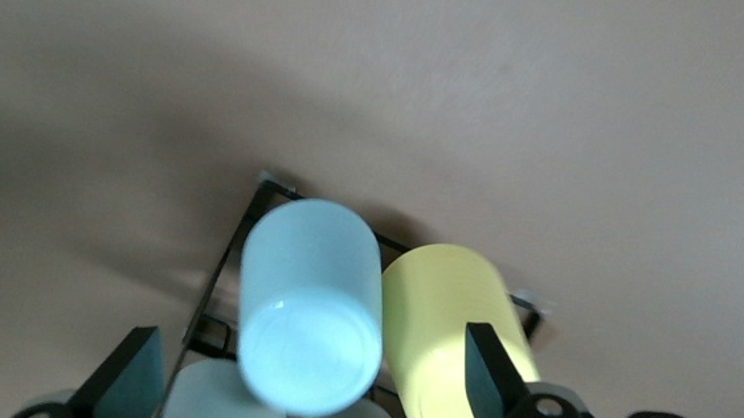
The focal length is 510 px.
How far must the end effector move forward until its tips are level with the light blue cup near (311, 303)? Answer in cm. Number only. 4.9
